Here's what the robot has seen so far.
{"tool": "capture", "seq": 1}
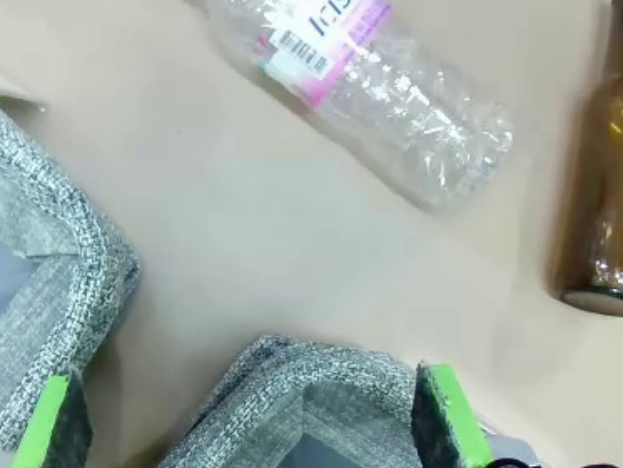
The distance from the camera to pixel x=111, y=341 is 242 millimeters.
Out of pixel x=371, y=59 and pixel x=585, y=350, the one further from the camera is pixel x=585, y=350.
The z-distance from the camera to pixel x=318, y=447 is 250 millimeters.
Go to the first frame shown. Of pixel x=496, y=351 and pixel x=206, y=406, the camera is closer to pixel x=206, y=406.
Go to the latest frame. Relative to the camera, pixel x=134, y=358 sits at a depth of 245 millimeters.
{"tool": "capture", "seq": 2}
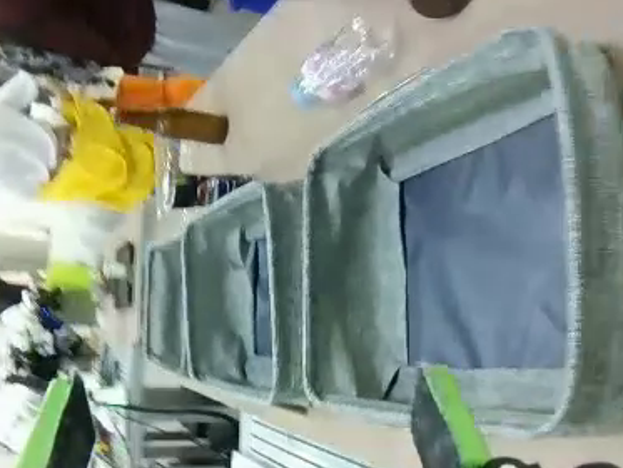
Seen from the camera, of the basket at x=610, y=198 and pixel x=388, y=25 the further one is pixel x=388, y=25.
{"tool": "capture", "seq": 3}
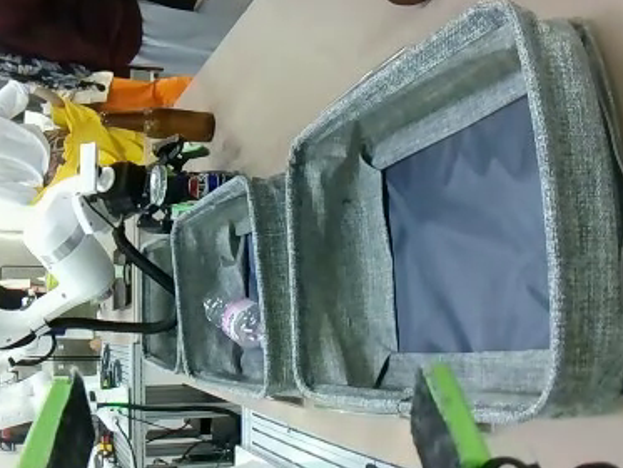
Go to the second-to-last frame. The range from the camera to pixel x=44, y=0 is 1900 millimeters.
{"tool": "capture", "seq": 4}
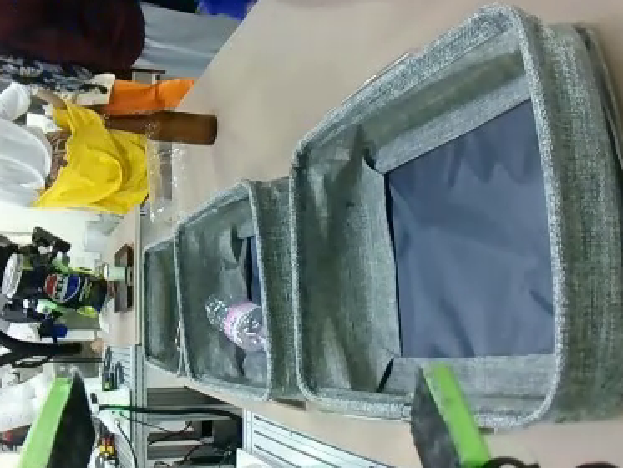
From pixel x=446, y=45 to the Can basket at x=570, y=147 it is 105 millimeters.
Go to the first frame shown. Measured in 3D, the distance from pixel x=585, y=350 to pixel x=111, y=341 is 244 millimeters.
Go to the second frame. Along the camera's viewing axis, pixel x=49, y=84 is 2509 millimeters out.
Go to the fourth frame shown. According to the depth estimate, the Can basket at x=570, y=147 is 280 millimeters from the camera.
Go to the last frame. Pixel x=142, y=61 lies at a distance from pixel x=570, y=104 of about 2177 millimeters.
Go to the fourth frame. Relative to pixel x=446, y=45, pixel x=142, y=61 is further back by 1878 millimeters.
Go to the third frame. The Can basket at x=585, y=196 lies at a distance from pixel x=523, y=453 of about 191 millimeters.
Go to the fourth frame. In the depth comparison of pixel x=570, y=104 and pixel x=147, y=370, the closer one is pixel x=570, y=104.
